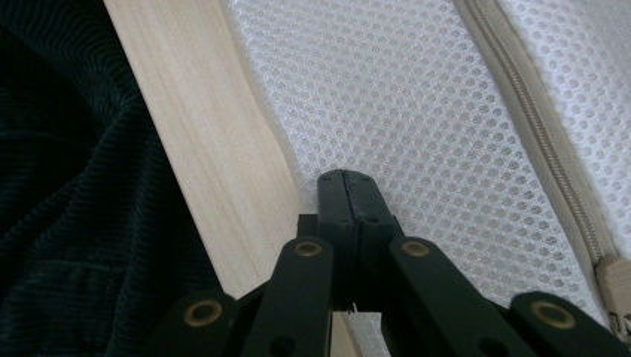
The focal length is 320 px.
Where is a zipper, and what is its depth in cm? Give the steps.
Pixel: (536, 127)
Edge pixels: (538, 174), (577, 156)
Apparent size = sqrt((577 - 538)^2 + (174 - 156)^2) = 43 px
Real size: about 1.3 cm
Depth = focal length * real size / apparent size = 320 * 1.3 / 43 = 9.7 cm
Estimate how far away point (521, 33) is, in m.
0.10
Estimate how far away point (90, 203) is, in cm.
13.7
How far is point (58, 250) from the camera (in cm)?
14.0
